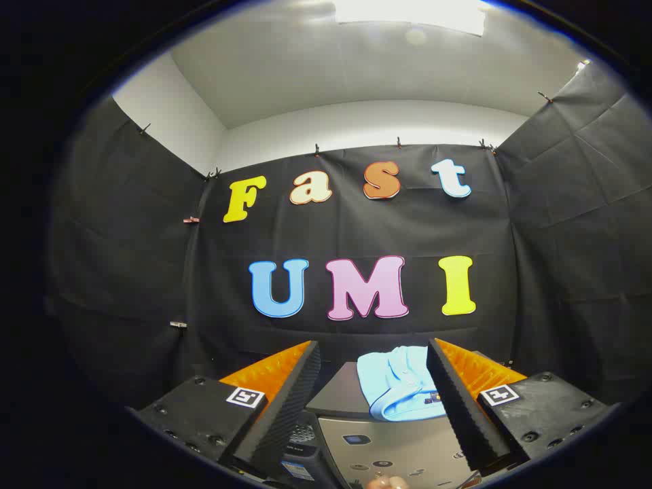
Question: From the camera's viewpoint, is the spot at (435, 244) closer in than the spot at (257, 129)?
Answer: Yes

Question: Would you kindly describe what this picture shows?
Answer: A fisheye view past two gripper fingers shows a light blue cloth on a silvery surface, with colourful letters spelling "Fast UMI" on black fabric hung behind it.

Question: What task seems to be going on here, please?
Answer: Possibly handling a light blue cloth.

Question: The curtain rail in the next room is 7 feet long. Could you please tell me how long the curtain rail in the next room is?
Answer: The curtain rail in the next room is 7 feet long.

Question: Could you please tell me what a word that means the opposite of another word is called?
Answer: It is called an antonym.

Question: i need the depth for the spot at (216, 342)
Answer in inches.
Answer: 39.3in

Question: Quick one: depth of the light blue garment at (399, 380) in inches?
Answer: 12.5in

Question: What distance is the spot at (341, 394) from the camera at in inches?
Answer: 13.3in

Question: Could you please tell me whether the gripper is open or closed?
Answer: The gripper is open.

